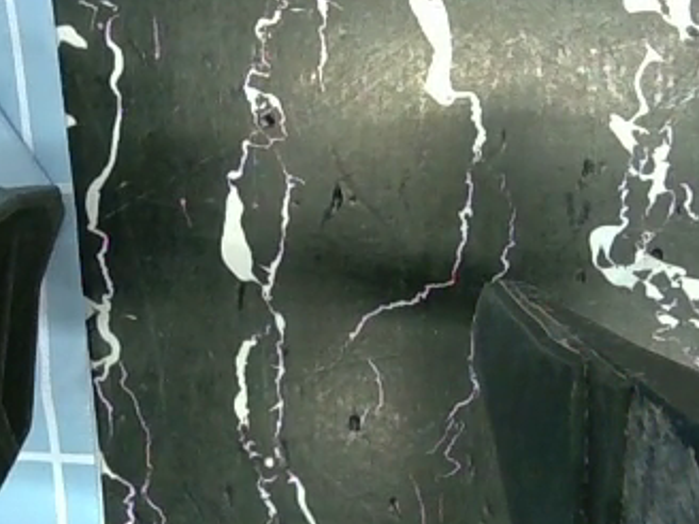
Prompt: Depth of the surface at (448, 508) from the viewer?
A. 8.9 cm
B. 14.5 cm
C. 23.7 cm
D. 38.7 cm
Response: C.

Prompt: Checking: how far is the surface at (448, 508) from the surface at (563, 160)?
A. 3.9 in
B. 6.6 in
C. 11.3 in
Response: A.

